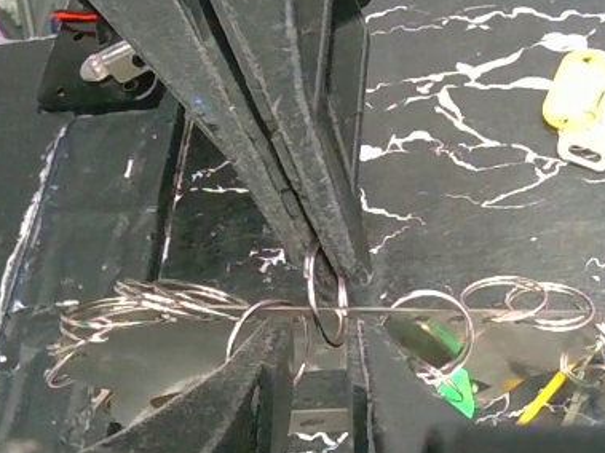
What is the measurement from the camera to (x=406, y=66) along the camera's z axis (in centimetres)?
34.2

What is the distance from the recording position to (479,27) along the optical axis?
34.3 cm

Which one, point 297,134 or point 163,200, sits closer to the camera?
point 297,134

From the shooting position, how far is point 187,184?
0.338 metres

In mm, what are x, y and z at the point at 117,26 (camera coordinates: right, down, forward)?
(-36, -39, 138)

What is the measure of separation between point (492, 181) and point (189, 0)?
0.193 meters

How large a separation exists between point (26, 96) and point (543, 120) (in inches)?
10.87

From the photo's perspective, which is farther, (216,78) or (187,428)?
(216,78)

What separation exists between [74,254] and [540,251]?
21.3cm

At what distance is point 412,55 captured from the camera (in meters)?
0.344

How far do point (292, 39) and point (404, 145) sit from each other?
0.189 metres

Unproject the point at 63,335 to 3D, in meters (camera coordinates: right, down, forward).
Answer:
(-0.104, 0.048, 0.309)

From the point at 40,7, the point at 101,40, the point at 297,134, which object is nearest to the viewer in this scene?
the point at 297,134

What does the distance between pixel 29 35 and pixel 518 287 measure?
32.1 centimetres

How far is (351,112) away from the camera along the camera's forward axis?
17.7 centimetres

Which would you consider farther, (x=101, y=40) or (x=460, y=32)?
(x=101, y=40)

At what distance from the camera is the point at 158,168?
0.350m

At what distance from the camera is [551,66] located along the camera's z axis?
0.321 metres

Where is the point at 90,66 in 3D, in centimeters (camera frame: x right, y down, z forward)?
(-11.3, -8.6, 38.2)

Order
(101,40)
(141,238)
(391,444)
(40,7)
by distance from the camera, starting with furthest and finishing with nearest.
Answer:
(40,7) > (101,40) > (141,238) > (391,444)

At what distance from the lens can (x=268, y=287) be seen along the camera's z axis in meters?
0.298

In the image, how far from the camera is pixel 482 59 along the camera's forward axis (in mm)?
333

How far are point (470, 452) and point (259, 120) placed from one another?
0.117 meters
